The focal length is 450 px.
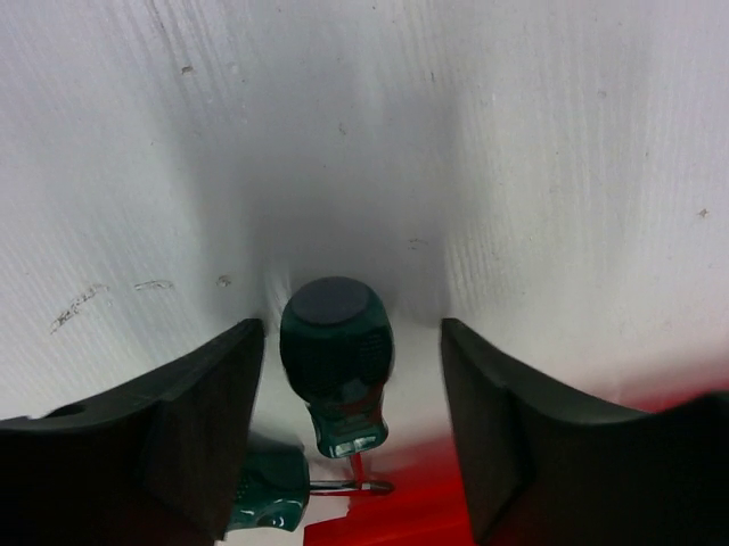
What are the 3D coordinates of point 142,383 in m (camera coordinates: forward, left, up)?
(0.089, 0.045, -0.021)

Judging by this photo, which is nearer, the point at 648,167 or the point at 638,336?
the point at 648,167

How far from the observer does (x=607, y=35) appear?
0.380 ft

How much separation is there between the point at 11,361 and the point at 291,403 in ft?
0.313

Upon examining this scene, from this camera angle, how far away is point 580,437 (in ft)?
0.168

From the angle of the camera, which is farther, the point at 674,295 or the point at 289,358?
the point at 674,295

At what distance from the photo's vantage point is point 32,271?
0.135m

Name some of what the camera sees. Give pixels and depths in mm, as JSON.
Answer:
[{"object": "green screwdriver", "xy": [334, 347], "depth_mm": 123}]

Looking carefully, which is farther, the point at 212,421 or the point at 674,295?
the point at 674,295

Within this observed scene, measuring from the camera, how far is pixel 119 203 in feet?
0.416

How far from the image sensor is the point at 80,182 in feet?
0.404

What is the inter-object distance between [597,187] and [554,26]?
4.8 centimetres

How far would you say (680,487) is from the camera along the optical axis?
0.132 ft

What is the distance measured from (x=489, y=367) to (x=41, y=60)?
130 millimetres

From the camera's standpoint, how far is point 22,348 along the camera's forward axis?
14.7 cm

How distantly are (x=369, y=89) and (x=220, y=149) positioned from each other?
0.143 feet

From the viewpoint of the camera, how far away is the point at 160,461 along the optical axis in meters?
0.075

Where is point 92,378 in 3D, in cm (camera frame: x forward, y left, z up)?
(15.5, 9.7, -3.5)
